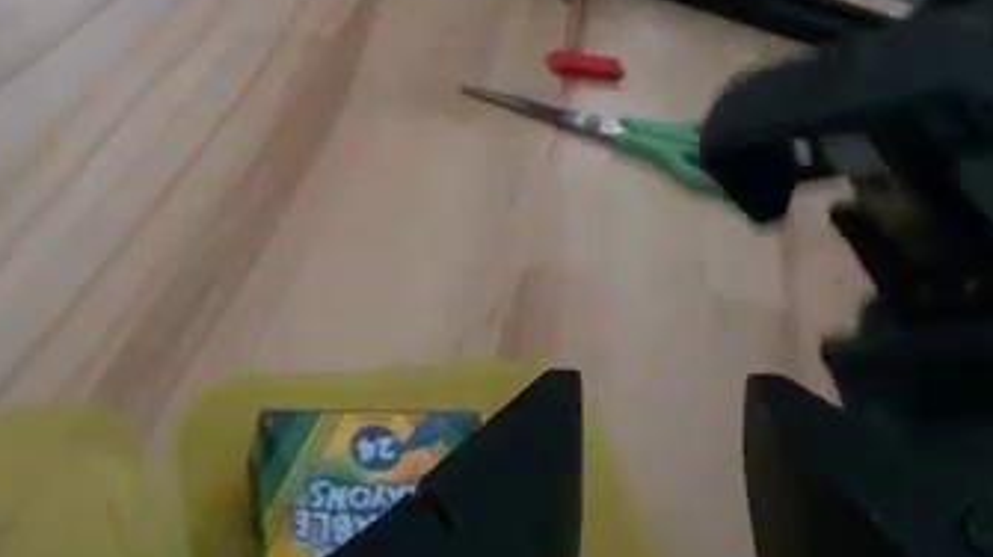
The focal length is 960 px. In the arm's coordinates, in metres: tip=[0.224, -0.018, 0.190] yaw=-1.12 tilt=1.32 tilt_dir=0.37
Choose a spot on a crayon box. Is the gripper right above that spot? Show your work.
Crayon box: at (336, 493)
Spot straight below the gripper: below the picture
Gap right in the picture ~ -0.039 m
Gap up in the picture ~ 0.113 m
Picture right, in the arm's axes = (cos(yaw), sin(yaw)) = (cos(-1.12), sin(-1.12)) = (0.436, -0.900)
Picture up, in the arm's axes = (-sin(yaw), cos(yaw)) = (0.900, 0.436)
Move = gap right * picture right + gap up * picture up = -0.039 * (0.436, -0.900) + 0.113 * (0.900, 0.436) = (0.085, 0.084) m
Goal = tip + move = (0.224, -0.018) + (0.085, 0.084) = (0.309, 0.066) m
Length of the move = sqrt(0.085**2 + 0.084**2) = 0.120 m
Lined up (within 0.02 m)? 0.120 >= 0.02, so no
